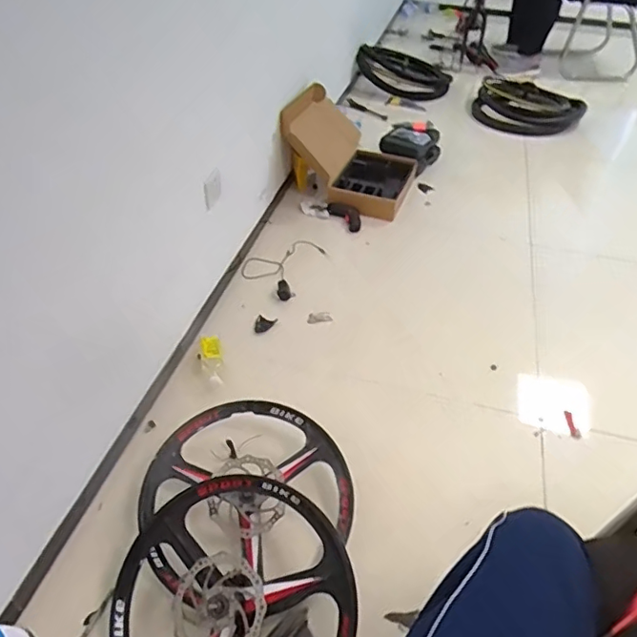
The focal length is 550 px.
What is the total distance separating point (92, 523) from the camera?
1.076m

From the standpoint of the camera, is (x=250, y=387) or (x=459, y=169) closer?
(x=250, y=387)

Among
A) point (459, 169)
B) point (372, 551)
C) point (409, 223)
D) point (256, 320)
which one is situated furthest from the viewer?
point (459, 169)

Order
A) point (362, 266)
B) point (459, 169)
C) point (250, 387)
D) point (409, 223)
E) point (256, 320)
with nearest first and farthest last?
point (250, 387) → point (256, 320) → point (362, 266) → point (409, 223) → point (459, 169)

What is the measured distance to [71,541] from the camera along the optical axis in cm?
104.3

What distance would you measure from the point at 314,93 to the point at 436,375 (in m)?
1.257

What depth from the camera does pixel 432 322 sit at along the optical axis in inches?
63.13

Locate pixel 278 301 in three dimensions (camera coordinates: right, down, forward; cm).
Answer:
(-12.1, -5.1, 167.3)

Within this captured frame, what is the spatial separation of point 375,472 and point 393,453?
60 millimetres

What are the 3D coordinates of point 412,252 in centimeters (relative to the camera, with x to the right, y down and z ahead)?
(31.7, -22.3, 184.7)

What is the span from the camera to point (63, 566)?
1.018 m

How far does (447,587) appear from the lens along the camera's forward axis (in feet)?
1.838

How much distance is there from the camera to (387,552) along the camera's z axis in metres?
1.088

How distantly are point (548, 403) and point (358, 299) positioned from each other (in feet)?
1.994

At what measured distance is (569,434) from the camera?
1.322 meters

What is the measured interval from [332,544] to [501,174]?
73.07 inches

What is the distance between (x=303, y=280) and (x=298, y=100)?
2.475 ft

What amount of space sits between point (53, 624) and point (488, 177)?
2107 mm

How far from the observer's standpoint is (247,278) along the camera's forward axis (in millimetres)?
1734

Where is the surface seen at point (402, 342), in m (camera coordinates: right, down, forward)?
(0.237, 0.068, 1.536)

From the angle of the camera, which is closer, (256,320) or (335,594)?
(335,594)

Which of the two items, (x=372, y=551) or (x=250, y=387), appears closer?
(x=372, y=551)

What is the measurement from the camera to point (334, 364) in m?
1.449
